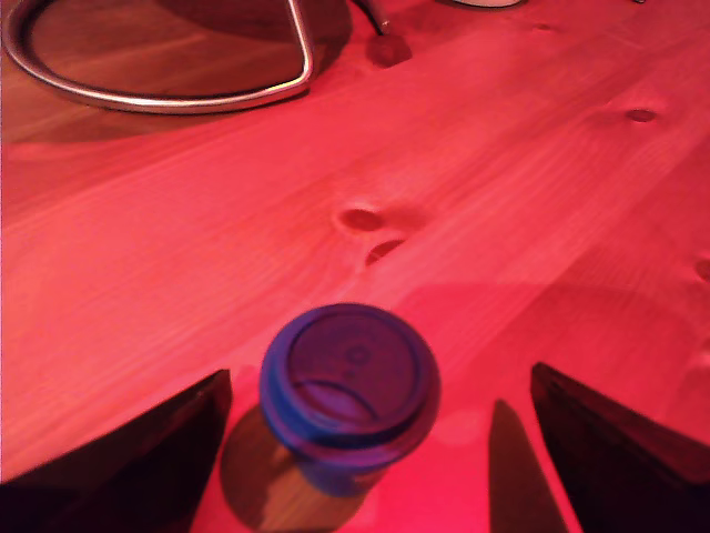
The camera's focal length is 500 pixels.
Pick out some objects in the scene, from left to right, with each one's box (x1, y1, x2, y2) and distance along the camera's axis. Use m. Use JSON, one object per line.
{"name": "curved metal tube frame", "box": [2, 0, 314, 114], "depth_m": 0.250}
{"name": "blue cup with lid", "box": [260, 303, 440, 496], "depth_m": 0.093}

